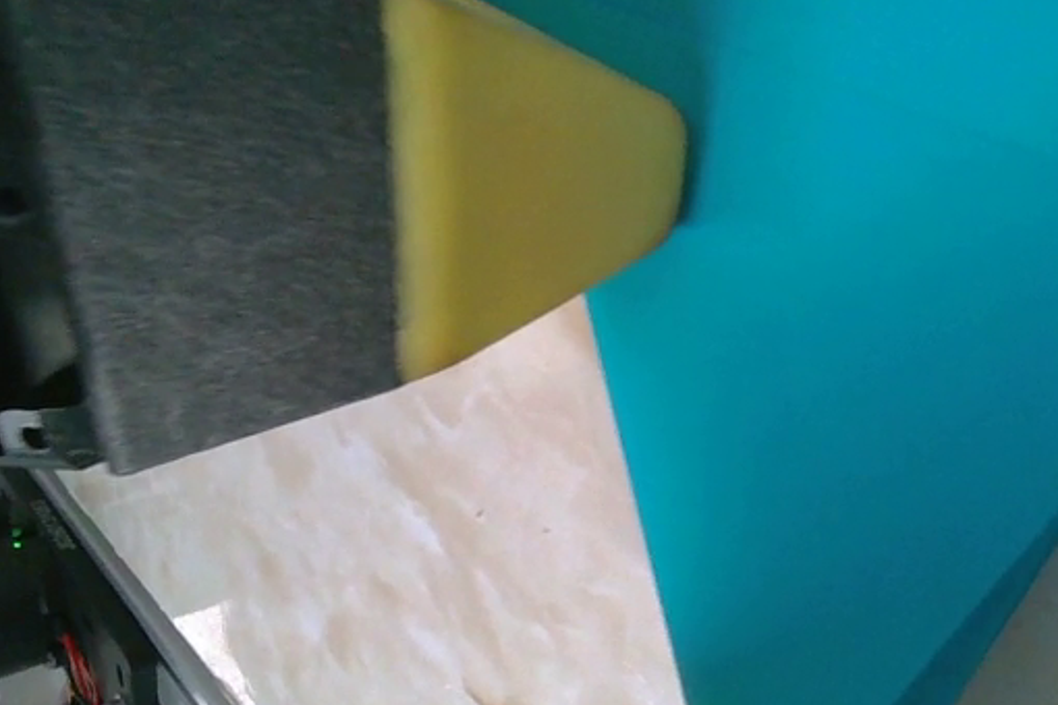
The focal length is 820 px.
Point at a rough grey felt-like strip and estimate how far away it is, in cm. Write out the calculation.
Pixel: (206, 94)
Edges: (56, 219), (386, 147)
Size in the image = √((386 − 56)² + (219 − 147)²) = 338 px
Actual size ≈ 2.8 cm
Distance from the camera = focal length × actual size / size in the image = 820 × 2.8 / 338 = 6.8 cm
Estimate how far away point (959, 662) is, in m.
0.087
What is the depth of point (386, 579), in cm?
17.1
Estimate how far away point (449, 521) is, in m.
0.150
